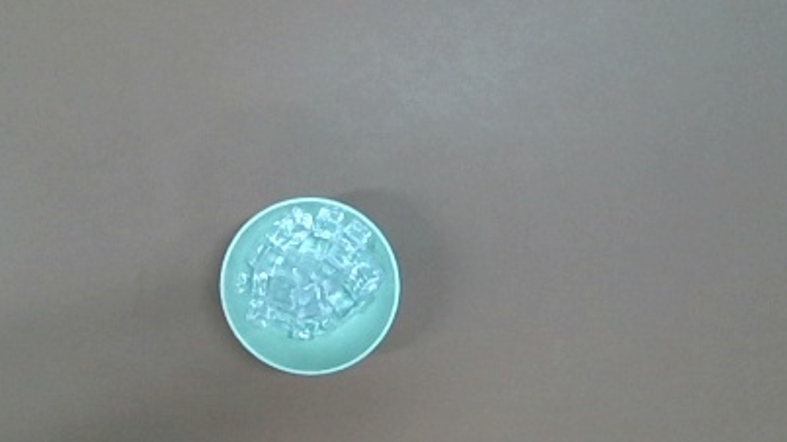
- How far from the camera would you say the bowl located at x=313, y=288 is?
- The depth is 59.6 cm.
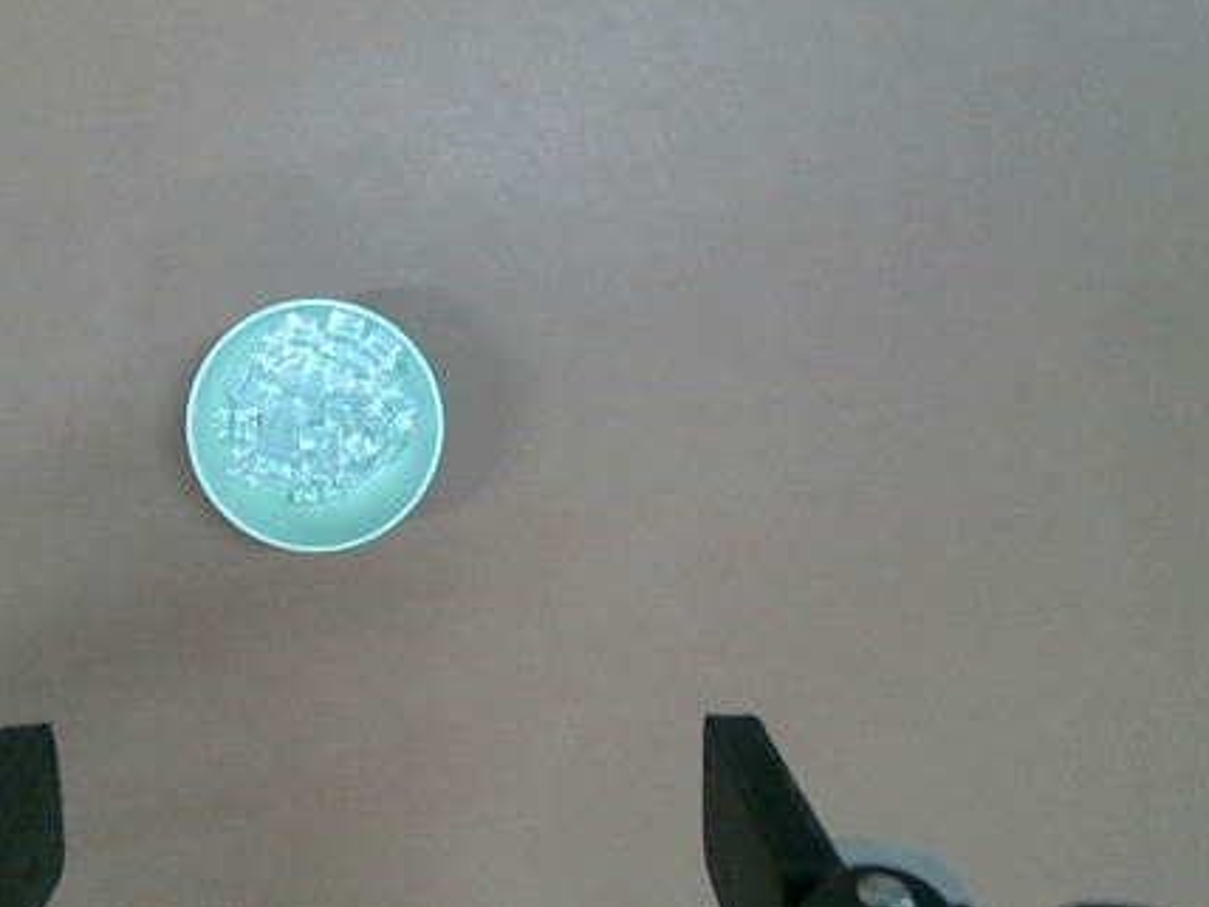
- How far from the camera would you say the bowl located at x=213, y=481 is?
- The depth is 58.8 cm.
